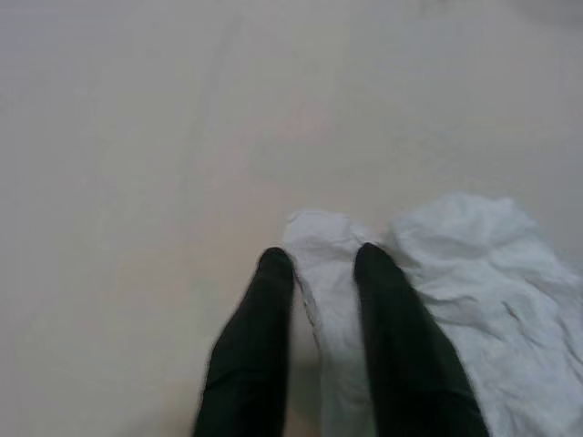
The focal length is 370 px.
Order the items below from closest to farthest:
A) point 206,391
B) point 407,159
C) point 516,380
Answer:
point 206,391
point 516,380
point 407,159

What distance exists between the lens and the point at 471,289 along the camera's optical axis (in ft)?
0.294

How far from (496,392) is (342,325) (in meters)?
0.036

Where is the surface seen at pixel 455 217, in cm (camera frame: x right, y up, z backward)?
(4.1, 0.0, -9.4)

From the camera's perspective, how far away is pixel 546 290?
0.089 metres

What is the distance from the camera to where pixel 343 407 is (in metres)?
0.081

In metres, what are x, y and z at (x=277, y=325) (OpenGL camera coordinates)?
(-0.003, -0.020, -0.070)

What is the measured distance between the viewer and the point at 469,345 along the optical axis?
8.7 centimetres

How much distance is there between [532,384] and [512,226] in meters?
0.037

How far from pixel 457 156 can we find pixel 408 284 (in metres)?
0.081

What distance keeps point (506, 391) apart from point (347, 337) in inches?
1.41

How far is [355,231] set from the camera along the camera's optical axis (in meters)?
0.102

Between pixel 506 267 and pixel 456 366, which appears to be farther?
pixel 506 267

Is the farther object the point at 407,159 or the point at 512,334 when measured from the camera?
the point at 407,159

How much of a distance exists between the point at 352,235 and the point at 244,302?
1.55 inches

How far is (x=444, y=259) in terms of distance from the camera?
9.2cm

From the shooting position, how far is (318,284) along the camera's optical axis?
9.5cm

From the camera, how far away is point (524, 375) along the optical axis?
0.081m

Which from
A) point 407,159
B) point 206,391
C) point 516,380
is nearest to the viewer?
point 206,391

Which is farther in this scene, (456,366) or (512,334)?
(512,334)

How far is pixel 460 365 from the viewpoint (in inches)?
2.51

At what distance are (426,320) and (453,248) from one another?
0.030 meters

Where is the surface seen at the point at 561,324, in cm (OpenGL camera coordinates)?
(6.2, -2.5, -8.5)
